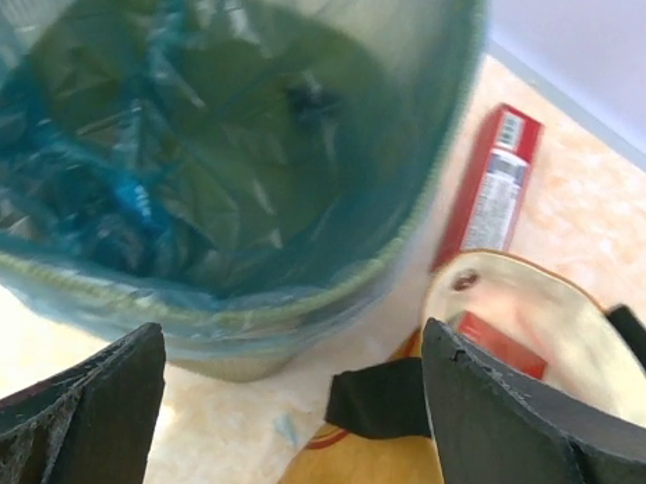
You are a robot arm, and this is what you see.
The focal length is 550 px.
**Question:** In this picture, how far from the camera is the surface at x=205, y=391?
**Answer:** 450 mm.

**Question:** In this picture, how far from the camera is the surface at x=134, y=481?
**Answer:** 116 mm.

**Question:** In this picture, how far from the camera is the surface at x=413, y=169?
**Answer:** 233 mm.

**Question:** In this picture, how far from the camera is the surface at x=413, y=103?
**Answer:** 270 mm.

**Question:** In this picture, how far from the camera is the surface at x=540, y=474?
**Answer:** 77 mm.

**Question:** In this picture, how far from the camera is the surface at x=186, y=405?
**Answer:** 443 mm.

